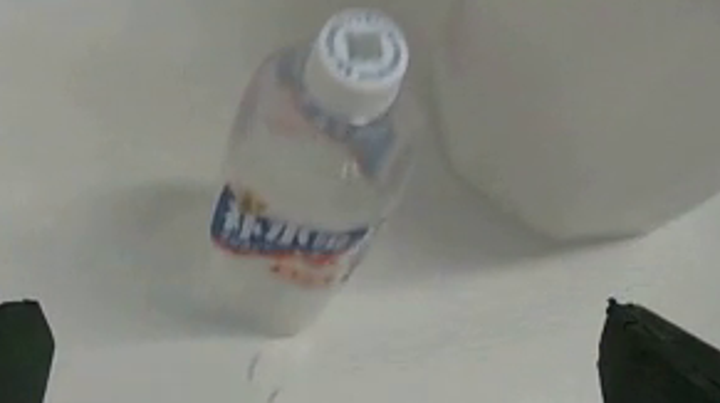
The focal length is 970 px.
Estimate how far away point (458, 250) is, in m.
0.50
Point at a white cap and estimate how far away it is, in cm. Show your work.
Position in the image: (357, 63)
Endpoints: (336, 117), (376, 13)
Span in pixels = √((376 - 336)² + (117 - 13)²) = 111 px
Actual span ≈ 3.5 cm
Distance = focal length · actual span / span in pixels = 970 · 3.5 / 111 = 30.6 cm
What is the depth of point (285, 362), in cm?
45.4
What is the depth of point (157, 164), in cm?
48.0
